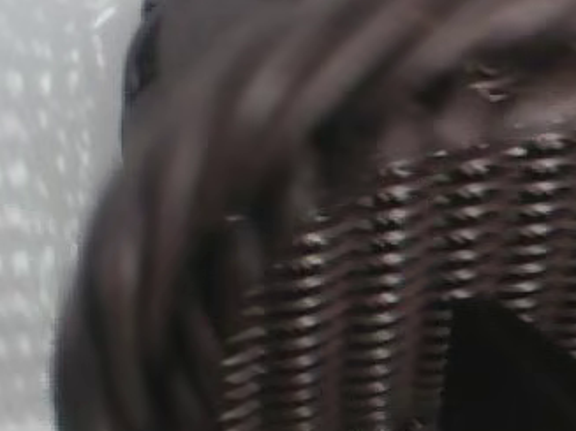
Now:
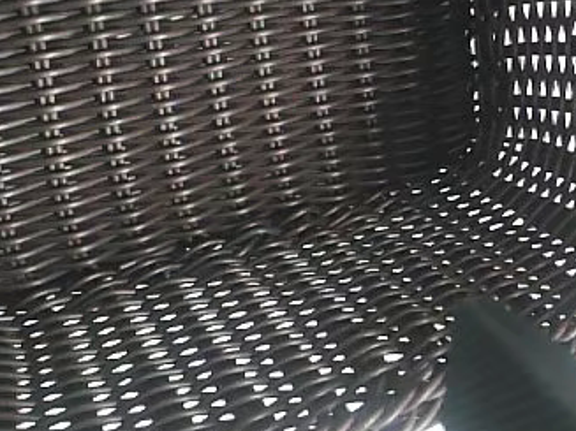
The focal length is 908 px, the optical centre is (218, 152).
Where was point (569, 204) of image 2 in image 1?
out of view
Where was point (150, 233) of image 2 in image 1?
hidden
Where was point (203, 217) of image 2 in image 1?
hidden
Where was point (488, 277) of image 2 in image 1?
out of view
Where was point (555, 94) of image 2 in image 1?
out of view
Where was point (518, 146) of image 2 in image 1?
out of view
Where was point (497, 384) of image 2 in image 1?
on the gripper
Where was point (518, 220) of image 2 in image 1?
out of view
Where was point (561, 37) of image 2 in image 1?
out of view
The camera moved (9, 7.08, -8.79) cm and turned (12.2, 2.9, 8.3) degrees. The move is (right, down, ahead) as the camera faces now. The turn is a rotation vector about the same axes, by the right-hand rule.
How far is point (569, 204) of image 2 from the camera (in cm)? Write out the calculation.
Same point in image 1: out of view, so can't triangulate
Depth ≈ 33.7 cm
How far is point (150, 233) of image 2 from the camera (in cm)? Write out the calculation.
Same point in image 1: hidden, so can't triangulate
Depth ≈ 31.8 cm
